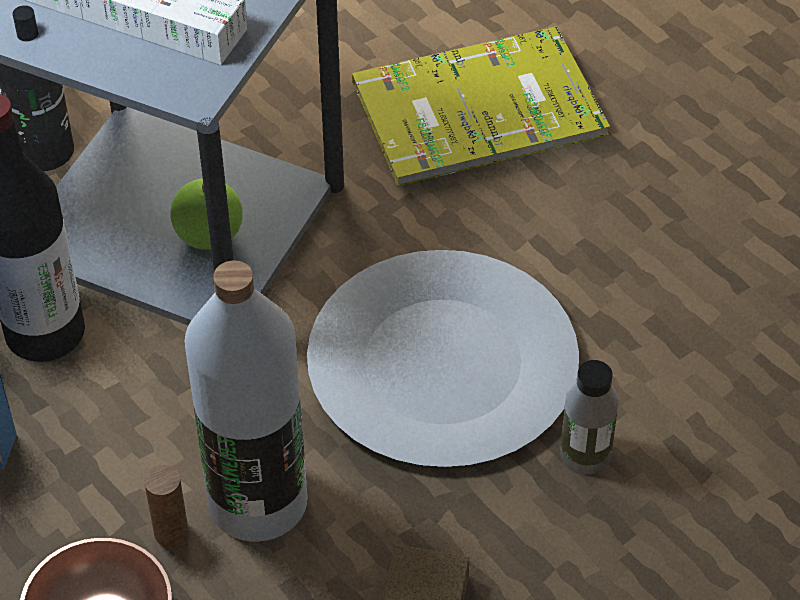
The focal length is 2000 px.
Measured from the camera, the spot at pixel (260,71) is 6.9 ft away.
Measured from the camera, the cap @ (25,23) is 5.6 ft away.
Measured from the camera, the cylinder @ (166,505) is 5.5 ft away.
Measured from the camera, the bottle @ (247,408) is 5.2 ft away.
